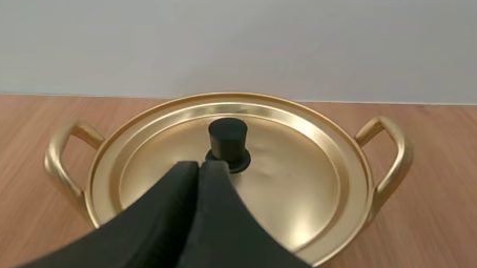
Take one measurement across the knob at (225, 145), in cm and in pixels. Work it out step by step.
Actual span ≈ 2.0 cm
Endpoints: (210, 145), (245, 145)
Span in pixels = 245 − 210 = 35 px
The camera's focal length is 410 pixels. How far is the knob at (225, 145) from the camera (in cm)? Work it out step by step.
Distance from the camera = focal length × actual span / span in pixels = 410 × 2.0 / 35 = 23.4 cm
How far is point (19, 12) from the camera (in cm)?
39.9
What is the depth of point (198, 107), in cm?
31.0
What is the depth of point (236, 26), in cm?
40.9
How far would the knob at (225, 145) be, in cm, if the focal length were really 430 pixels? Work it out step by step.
Distance from the camera = focal length × actual span / span in pixels = 430 × 2.0 / 35 = 24.6 cm
